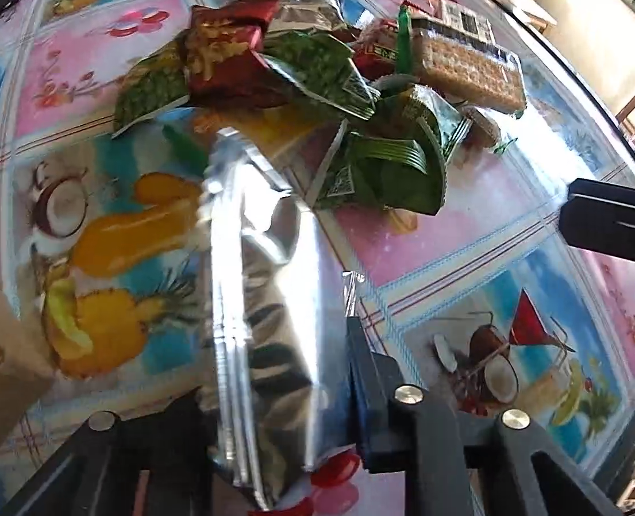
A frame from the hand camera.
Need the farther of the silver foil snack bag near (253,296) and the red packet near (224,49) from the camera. the red packet
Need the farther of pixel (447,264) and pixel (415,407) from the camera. pixel (447,264)
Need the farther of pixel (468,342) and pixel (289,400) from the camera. pixel (468,342)
